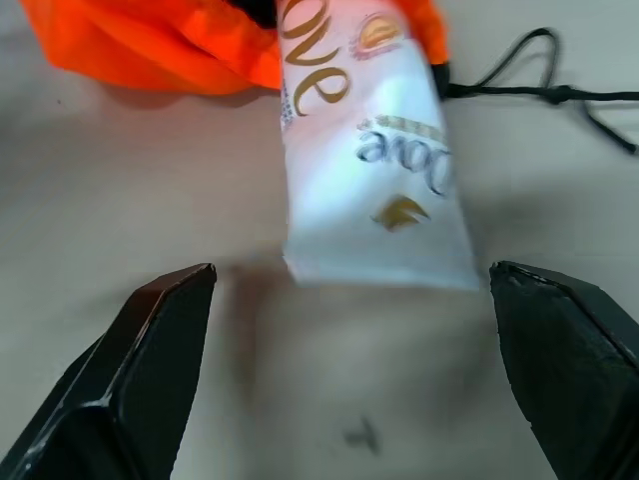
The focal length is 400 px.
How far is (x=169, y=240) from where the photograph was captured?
0.117 meters

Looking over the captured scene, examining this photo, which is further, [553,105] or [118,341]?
[553,105]

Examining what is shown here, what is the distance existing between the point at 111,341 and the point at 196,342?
0.073 feet

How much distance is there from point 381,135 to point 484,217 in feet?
0.129

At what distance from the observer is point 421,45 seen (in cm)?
11.8

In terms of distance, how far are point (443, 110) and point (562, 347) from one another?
0.277 ft

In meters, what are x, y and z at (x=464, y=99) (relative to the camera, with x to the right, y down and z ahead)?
(0.050, -0.046, 0.128)

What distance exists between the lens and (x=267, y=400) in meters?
0.095

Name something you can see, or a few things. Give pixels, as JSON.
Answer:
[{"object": "black zipper cord", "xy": [545, 91]}]

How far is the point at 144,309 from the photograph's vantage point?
2.78 inches

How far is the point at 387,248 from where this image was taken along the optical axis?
0.287 ft

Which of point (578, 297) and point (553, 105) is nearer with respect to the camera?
point (578, 297)

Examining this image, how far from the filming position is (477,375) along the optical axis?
0.299ft

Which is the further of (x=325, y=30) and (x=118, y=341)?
(x=325, y=30)

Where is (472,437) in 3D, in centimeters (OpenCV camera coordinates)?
(3.4, 4.3, 8.4)

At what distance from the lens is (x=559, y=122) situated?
0.123m

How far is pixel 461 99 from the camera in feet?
0.422
